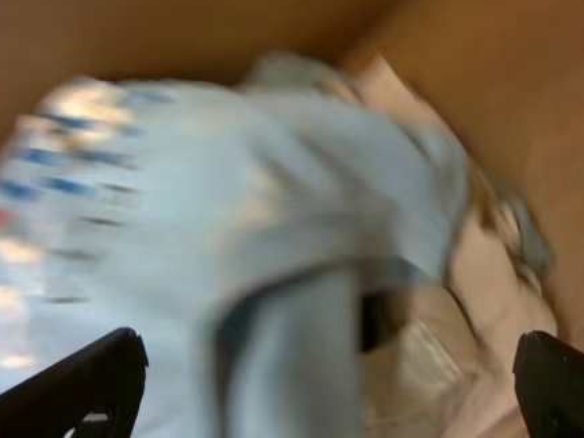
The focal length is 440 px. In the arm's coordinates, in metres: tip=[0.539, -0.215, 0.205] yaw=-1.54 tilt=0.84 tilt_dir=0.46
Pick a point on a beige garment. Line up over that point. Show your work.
Beige garment: at (496, 289)
Spot straight below the gripper: (459, 342)
Gap right in the picture ≈ 0.021 m
Gap up in the picture ≈ 0.030 m
Picture right, in the arm's axes = (cos(yaw), sin(yaw)) = (cos(-1.54), sin(-1.54)) = (0.031, -1.000)
Picture up, in the arm's axes = (-sin(yaw), cos(yaw)) = (1.000, 0.031)
Move = gap right × picture right + gap up × picture up = 0.021 × (0.031, -1.000) + 0.030 × (1.000, 0.031) = (0.031, -0.020) m
Goal = tip + move = (0.539, -0.215) + (0.031, -0.020) = (0.570, -0.235) m
Length of the move = √(0.031² + (-0.020)²) = 0.037 m
Already lined up (within 0.02 m)? 0.037 ≥ 0.02, so no
